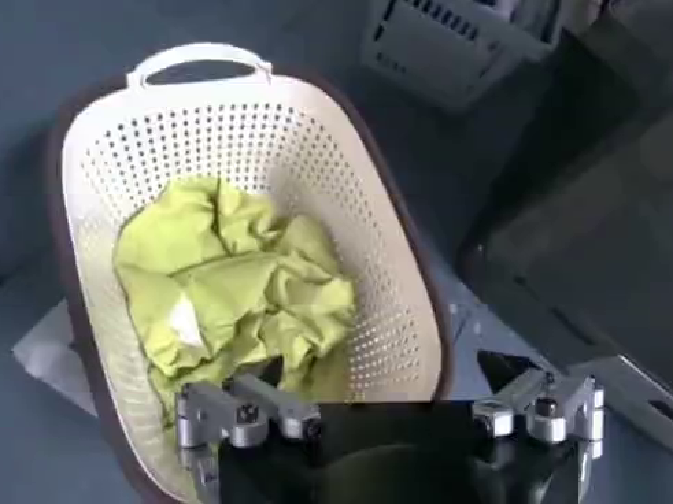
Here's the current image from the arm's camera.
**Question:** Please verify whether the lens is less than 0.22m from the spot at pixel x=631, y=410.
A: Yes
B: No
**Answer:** B

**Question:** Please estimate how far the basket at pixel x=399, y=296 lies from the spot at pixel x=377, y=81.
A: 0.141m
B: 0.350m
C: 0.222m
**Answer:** B

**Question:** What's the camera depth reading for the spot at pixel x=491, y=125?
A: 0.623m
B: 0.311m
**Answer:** A

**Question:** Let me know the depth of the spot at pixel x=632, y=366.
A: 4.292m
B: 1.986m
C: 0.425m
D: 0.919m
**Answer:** C

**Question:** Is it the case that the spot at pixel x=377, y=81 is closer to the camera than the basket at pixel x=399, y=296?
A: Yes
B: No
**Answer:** B

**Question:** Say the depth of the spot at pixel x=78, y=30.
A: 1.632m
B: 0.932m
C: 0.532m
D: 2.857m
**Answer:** C

